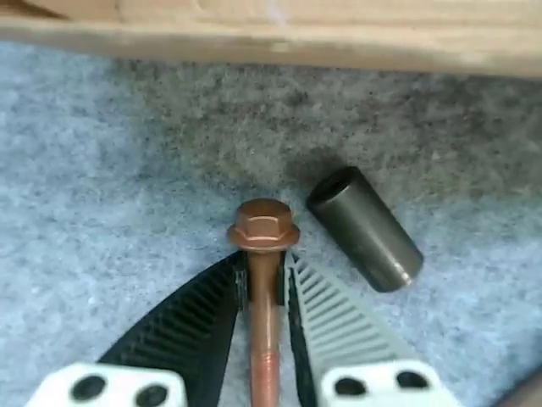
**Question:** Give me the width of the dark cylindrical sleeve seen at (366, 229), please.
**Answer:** 1.6cm.

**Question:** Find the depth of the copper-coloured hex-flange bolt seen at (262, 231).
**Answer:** 10.0cm.

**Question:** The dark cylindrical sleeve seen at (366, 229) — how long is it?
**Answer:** 3.7cm.

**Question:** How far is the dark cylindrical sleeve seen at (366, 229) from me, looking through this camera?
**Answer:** 10.0cm.

